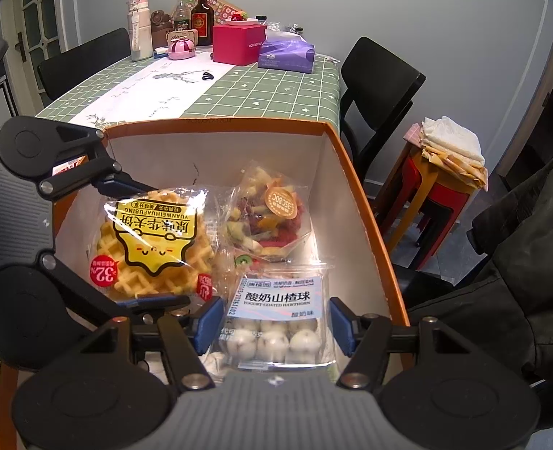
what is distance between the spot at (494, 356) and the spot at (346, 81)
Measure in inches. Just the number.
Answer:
31.4
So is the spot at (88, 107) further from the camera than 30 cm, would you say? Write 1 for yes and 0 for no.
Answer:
1
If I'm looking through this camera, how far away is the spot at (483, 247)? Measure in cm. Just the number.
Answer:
54.2
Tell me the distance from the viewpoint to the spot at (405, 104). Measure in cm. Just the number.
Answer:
46.0
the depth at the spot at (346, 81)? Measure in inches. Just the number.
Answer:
28.8
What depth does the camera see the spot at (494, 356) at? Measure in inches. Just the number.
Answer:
11.9
